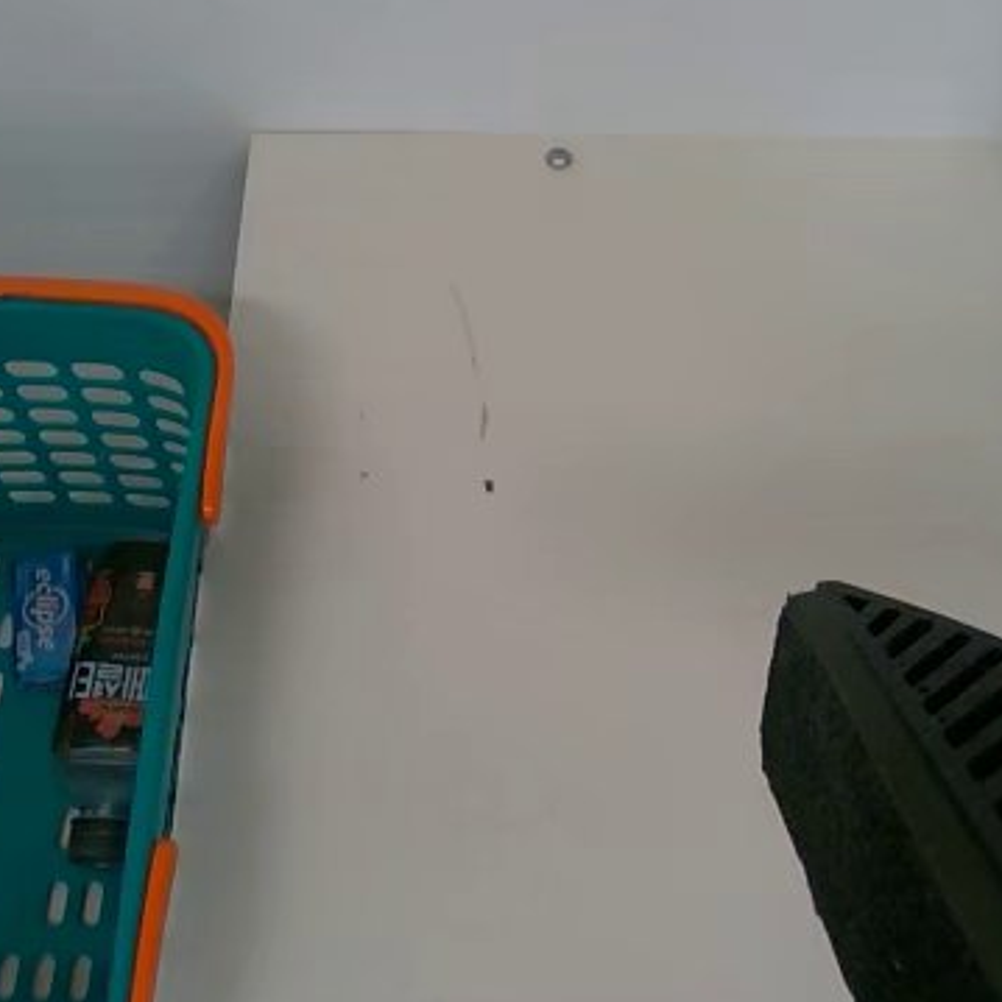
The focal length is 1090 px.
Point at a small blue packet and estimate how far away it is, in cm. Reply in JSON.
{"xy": [46, 618], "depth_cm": 58.9}
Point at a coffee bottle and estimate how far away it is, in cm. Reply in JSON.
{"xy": [107, 676], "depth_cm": 53.3}
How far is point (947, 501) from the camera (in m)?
0.502
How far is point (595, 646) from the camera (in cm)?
46.9
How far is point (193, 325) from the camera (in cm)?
47.9
